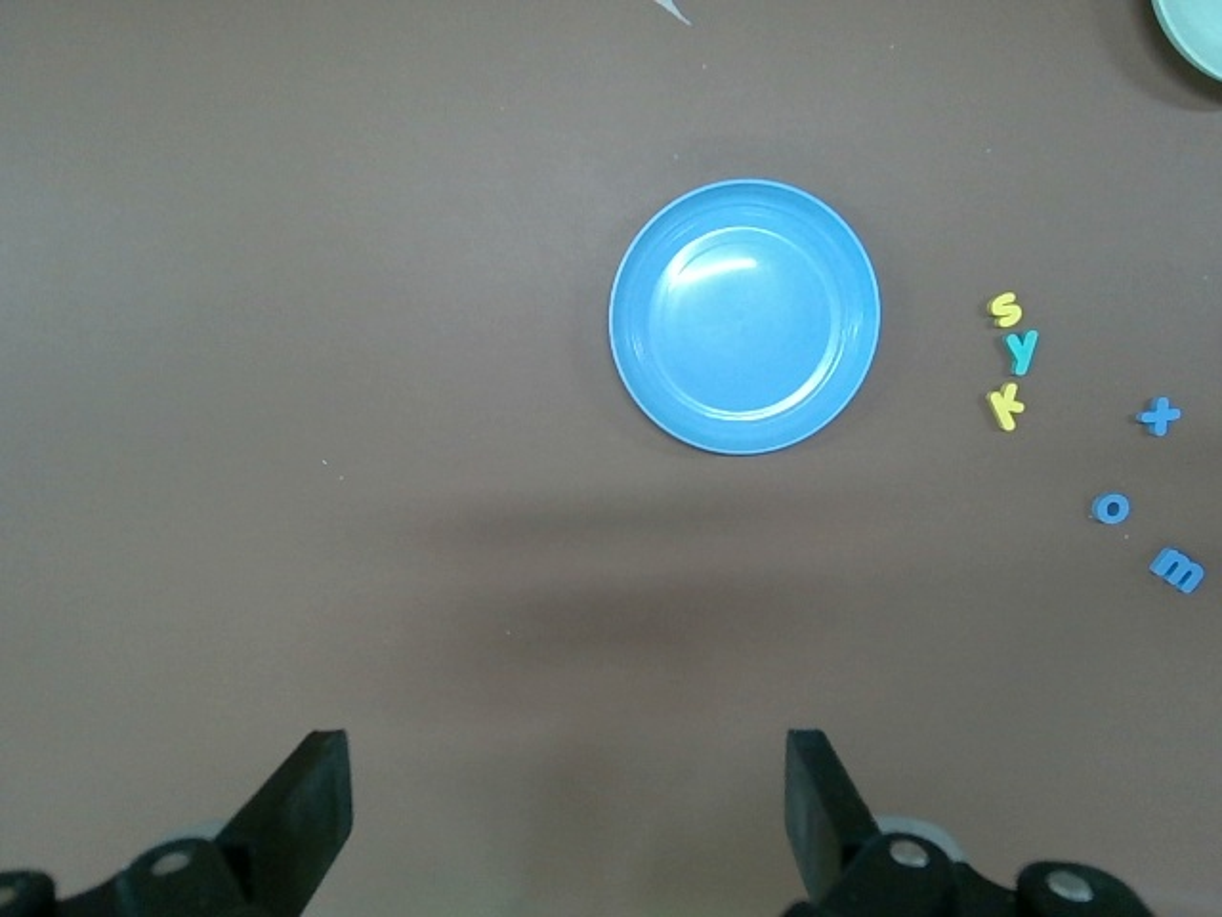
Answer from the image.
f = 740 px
The blue plate @ <747, 316> lies at roughly 21.9 inches from the camera.
The width of the blue plate @ <747, 316> is 7.8 inches.
